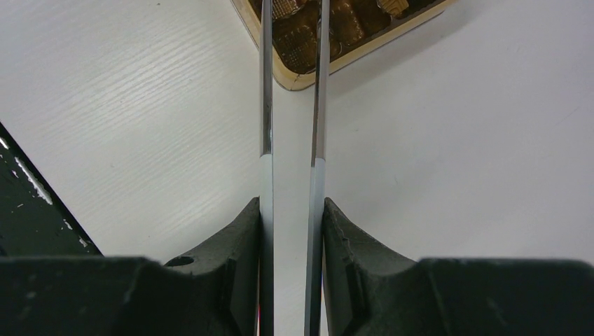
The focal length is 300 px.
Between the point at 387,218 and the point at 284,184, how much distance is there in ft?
0.347

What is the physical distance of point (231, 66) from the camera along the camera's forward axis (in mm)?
262

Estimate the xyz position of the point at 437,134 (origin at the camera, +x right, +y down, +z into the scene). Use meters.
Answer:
(0.136, -0.033, 0.289)

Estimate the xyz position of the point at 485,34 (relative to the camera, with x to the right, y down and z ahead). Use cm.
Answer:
(18.1, -12.8, 28.5)

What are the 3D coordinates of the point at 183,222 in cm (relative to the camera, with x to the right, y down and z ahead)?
(-10.0, 4.8, 26.9)

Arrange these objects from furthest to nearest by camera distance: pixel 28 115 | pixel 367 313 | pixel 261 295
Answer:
pixel 28 115 → pixel 261 295 → pixel 367 313

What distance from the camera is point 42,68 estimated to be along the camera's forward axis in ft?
0.807

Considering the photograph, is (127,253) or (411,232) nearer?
(127,253)

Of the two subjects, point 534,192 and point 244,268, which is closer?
point 244,268

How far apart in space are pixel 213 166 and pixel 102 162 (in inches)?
3.67

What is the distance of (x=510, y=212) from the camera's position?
30.5 cm

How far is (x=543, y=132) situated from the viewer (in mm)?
301

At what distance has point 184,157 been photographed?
0.265m

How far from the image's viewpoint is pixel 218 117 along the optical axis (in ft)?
0.869

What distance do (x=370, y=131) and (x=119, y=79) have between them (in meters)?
0.224

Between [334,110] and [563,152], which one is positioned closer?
[334,110]

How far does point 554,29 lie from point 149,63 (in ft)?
1.248

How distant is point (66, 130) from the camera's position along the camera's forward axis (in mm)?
252

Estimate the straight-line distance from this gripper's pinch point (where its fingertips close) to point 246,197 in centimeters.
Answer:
13.2

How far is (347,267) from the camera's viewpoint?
2.64 inches

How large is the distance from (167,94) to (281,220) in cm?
14.9

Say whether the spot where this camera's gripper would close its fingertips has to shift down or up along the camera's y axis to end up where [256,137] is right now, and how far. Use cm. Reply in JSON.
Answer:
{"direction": "up", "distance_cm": 4.5}

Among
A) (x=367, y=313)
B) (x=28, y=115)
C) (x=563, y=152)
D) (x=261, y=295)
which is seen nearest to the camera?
(x=367, y=313)

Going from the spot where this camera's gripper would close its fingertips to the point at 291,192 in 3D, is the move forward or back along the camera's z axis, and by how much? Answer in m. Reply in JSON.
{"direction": "forward", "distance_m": 0.129}

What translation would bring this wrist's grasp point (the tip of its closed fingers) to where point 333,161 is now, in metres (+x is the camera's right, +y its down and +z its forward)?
(0.036, -0.024, 0.130)

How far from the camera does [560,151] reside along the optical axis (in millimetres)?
305

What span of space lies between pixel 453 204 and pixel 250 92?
0.731 ft
